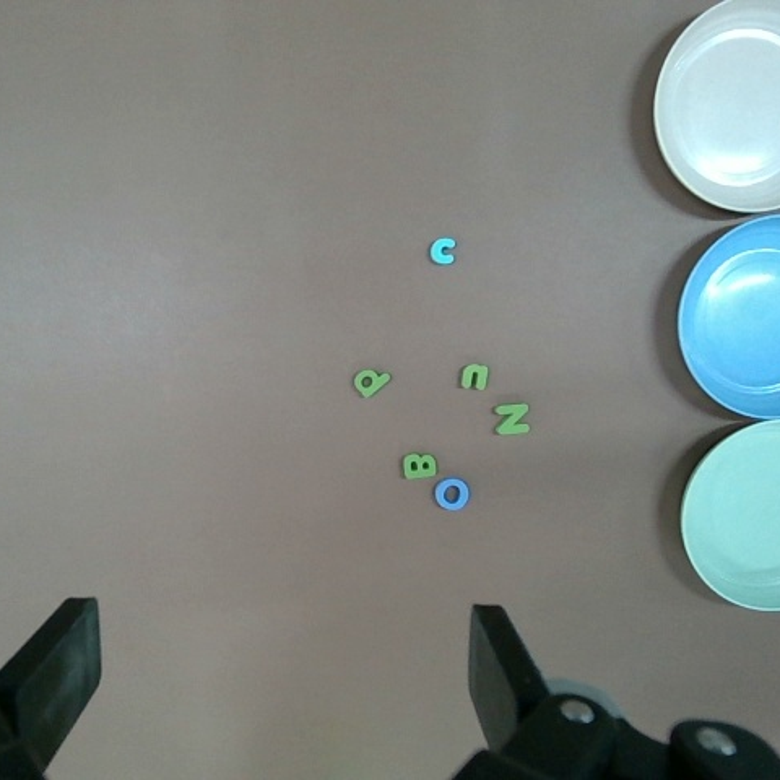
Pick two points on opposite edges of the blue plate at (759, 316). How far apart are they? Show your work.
Physical size ≈ 19.5 cm
Opposite edges: (758, 218), (758, 418)
Apparent size = 418 - 218 = 200 px
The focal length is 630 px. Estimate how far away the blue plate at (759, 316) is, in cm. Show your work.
Distance = focal length * physical size / apparent size = 630 * 19.5 / 200 = 61.4 cm
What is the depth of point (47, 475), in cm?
63.4
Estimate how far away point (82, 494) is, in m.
0.637
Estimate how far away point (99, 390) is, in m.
0.626
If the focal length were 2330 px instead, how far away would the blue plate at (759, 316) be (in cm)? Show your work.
Distance = focal length * physical size / apparent size = 2330 * 19.5 / 200 = 227.2 cm
